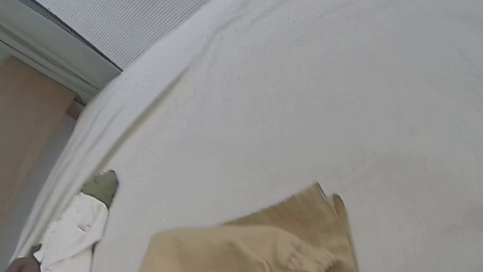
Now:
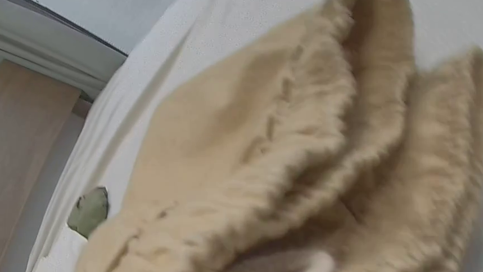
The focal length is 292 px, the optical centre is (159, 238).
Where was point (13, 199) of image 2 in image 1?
[9, 180]
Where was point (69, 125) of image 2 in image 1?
[62, 124]
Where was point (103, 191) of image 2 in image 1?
[114, 173]
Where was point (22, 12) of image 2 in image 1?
[36, 17]
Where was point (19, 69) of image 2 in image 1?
[23, 67]
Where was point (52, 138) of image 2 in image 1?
[46, 133]
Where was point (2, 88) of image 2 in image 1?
[6, 82]
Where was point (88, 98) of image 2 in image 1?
[81, 101]
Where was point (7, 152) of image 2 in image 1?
[7, 139]
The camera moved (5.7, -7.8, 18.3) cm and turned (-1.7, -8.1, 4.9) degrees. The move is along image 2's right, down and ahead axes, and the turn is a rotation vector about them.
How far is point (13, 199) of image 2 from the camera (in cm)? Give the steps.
In image 1: (9, 180)
Lens distortion: too large to triangulate
Depth by eye ≈ 96.3 cm
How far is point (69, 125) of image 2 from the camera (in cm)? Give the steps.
In image 1: (62, 124)
Lens distortion: too large to triangulate
Depth by eye ≈ 116.1 cm
